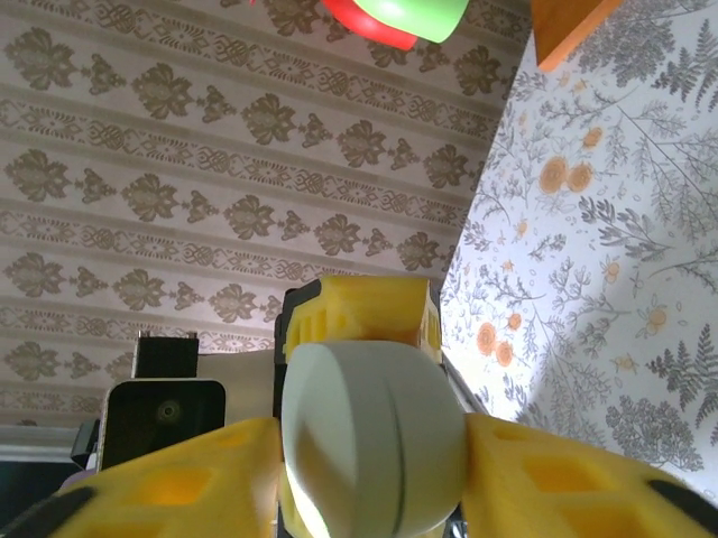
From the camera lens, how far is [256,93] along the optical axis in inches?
22.92

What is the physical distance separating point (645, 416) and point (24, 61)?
0.73m

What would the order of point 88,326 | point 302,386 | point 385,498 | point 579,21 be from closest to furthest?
point 385,498 < point 302,386 < point 579,21 < point 88,326

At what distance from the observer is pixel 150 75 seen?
54.8cm

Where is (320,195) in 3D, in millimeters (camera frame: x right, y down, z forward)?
(-62, -109, 652)

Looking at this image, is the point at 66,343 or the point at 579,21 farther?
the point at 66,343

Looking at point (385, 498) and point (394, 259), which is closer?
point (385, 498)

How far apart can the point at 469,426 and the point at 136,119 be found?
2.017 ft

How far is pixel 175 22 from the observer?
0.53m

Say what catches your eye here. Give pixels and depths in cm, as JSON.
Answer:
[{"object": "case", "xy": [370, 437], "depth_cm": 7.3}]

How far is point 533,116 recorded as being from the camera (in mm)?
515

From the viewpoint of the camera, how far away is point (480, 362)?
53.4 cm

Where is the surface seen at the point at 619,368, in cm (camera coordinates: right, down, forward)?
(20.8, 8.0, 35.0)

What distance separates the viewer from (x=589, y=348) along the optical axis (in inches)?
15.06

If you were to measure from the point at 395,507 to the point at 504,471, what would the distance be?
20 mm

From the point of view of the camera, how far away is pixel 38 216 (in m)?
0.58

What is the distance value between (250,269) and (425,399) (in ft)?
2.03

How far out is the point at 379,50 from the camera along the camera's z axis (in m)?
0.59
